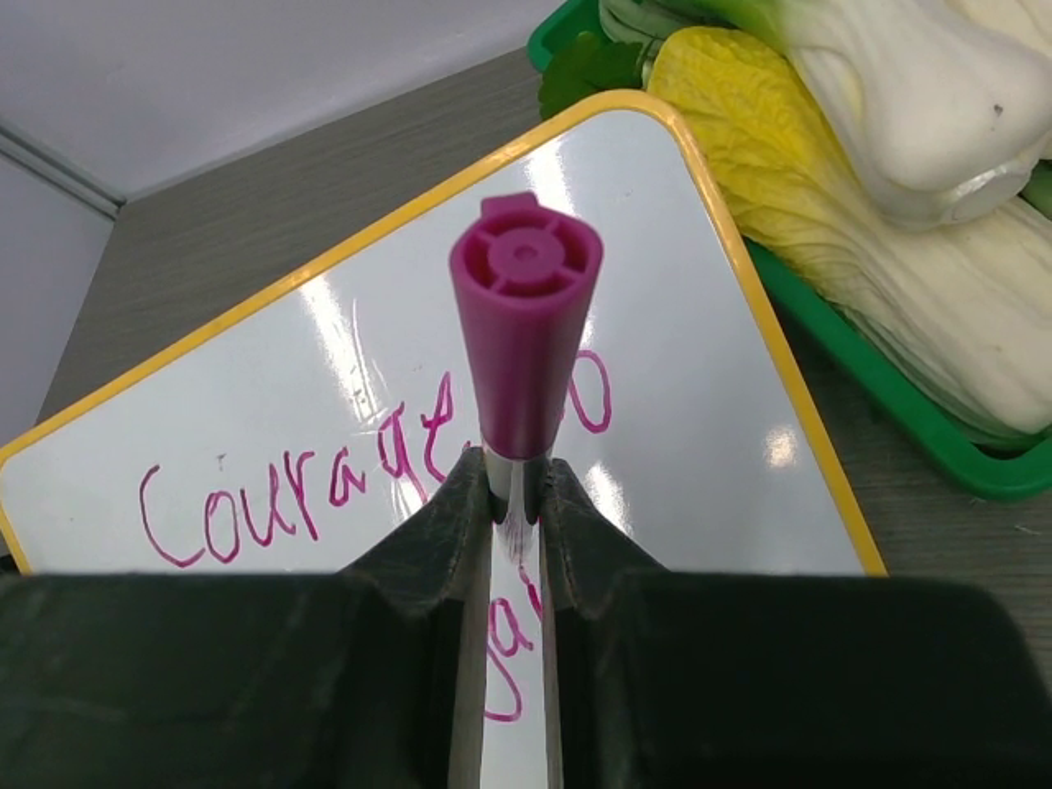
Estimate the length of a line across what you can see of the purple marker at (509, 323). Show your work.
Real size ≈ 1.3 cm
Endpoints: (459, 311), (579, 341)
Size in pixels = sqrt((579 - 459)^2 + (341 - 311)^2) = 124 px
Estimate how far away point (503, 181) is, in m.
0.21
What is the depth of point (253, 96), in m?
0.63
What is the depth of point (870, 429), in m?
0.29
